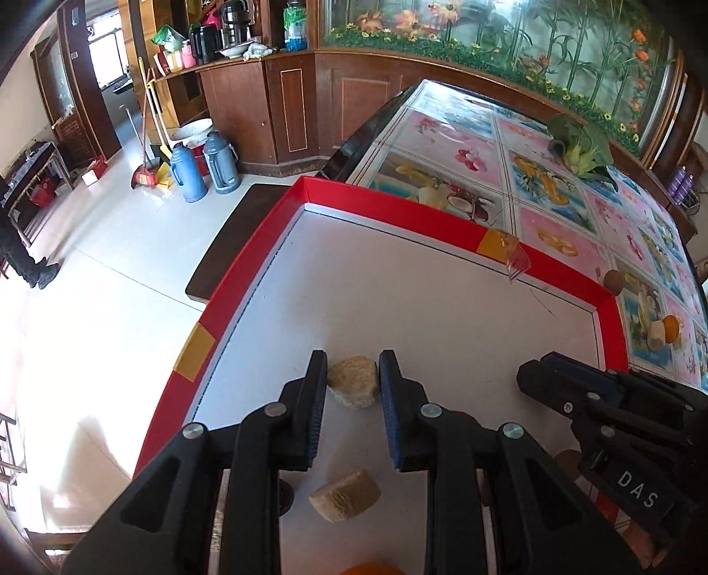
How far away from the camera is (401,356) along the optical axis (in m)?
0.13

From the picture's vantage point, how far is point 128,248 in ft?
3.75

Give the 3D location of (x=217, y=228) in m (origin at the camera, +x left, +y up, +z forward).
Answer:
(0.661, 0.312, 1.209)

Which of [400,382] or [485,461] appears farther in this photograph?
[400,382]

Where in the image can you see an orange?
(371,569)

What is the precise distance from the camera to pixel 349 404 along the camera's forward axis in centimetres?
11.5

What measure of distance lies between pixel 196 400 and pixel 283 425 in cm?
6.5

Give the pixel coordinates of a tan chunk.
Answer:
(656, 338)

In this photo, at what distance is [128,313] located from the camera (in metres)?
0.94

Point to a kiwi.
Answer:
(614, 281)

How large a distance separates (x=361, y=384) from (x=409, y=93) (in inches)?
18.45

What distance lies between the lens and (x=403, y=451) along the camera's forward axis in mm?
67

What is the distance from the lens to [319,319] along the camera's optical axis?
141 mm

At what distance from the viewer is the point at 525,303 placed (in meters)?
0.16

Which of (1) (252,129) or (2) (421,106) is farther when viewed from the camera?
(1) (252,129)

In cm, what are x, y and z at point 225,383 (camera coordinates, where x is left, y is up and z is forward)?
(6.2, -4.5, 11.9)

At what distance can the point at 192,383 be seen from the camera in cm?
10.5

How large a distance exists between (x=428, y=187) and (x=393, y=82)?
3.632 feet

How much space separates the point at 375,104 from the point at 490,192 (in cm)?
113.8

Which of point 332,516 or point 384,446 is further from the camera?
point 384,446
